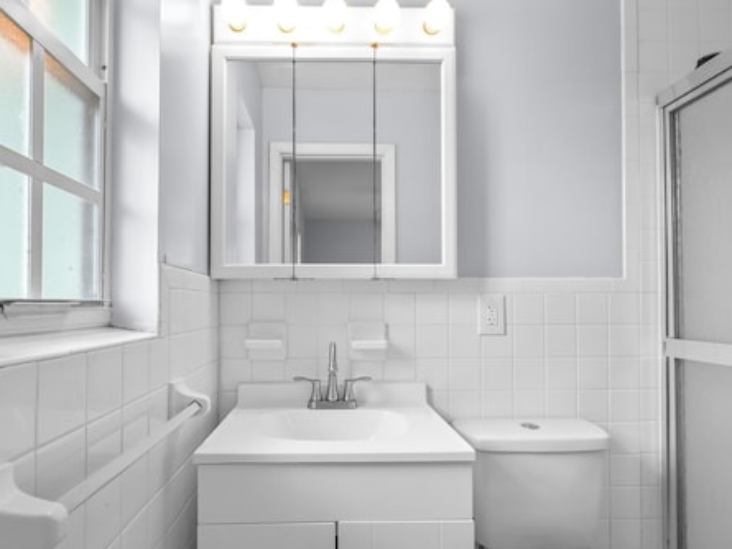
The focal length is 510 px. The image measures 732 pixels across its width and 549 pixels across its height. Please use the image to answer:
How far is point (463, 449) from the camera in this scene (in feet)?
3.53

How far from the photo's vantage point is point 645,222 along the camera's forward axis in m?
1.67

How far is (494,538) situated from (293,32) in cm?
155

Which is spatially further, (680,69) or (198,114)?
(680,69)

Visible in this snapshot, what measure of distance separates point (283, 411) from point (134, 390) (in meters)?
0.64

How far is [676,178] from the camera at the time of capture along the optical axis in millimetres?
1650

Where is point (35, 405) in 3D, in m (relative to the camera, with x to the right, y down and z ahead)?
(-0.38, 0.15, 0.56)

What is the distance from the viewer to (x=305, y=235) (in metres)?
1.53

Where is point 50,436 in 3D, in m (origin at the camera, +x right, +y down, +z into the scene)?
(-0.39, 0.20, 0.59)

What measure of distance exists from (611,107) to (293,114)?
101cm

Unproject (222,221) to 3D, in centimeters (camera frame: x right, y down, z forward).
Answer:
(-43, -16, 149)

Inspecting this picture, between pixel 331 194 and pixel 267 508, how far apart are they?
0.90 metres

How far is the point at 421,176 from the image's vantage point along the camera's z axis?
5.17 ft

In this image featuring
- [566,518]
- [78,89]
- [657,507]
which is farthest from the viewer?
[657,507]

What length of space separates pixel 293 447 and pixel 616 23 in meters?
1.65

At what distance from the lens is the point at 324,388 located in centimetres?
154

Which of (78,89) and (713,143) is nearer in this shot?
(78,89)

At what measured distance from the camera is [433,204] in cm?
157

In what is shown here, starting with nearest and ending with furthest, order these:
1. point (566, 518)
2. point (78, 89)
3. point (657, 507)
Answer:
point (78, 89) < point (566, 518) < point (657, 507)

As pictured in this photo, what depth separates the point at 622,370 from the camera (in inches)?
64.1

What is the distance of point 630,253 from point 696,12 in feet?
2.69

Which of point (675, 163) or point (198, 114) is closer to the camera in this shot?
point (198, 114)

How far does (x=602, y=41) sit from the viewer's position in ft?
5.60
